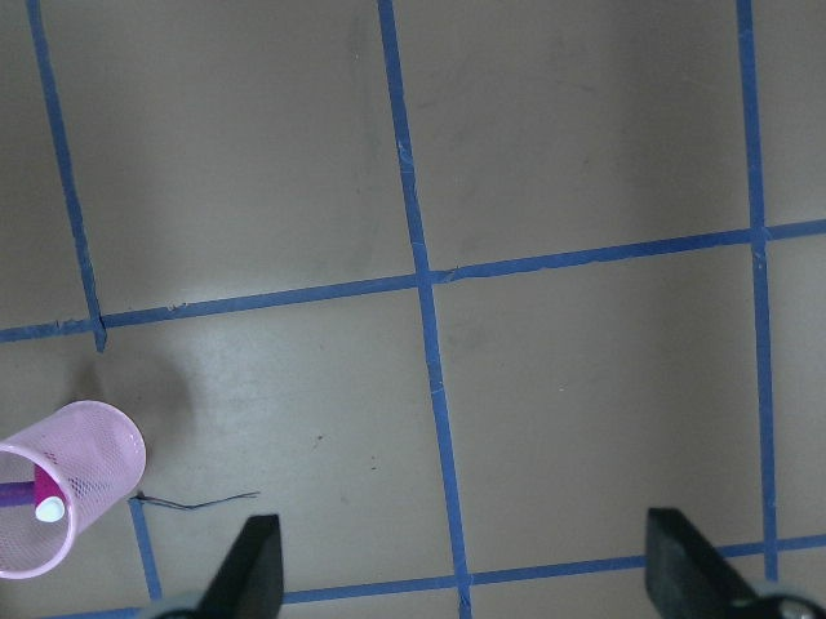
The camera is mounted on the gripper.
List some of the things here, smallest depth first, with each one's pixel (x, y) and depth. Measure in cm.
pink marker: [49, 498], 36.8 cm
pink mesh cup: [93, 451], 40.2 cm

